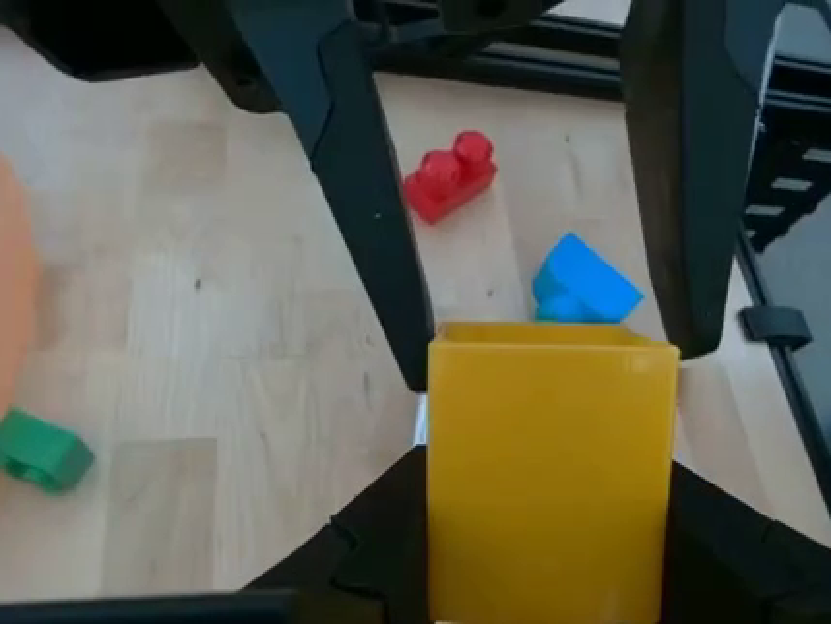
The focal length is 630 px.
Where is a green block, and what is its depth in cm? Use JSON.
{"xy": [35, 446], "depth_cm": 27.0}
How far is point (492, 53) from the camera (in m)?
0.490
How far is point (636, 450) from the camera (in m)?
0.079
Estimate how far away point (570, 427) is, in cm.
7.9
